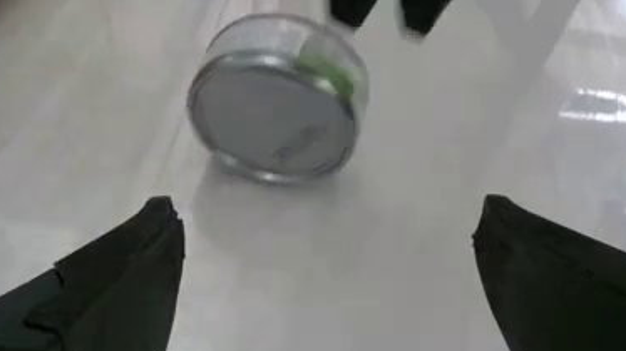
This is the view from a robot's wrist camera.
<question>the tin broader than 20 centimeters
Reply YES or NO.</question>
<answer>NO</answer>
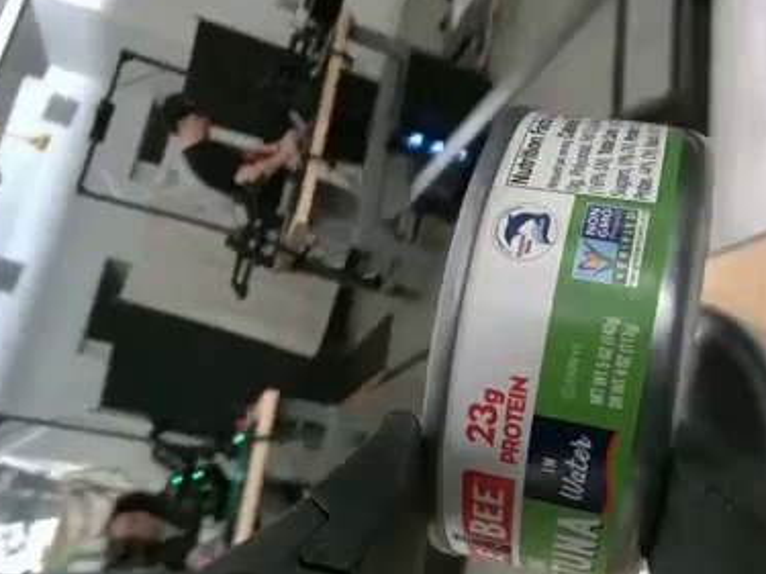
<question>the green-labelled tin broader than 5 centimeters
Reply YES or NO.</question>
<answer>NO</answer>
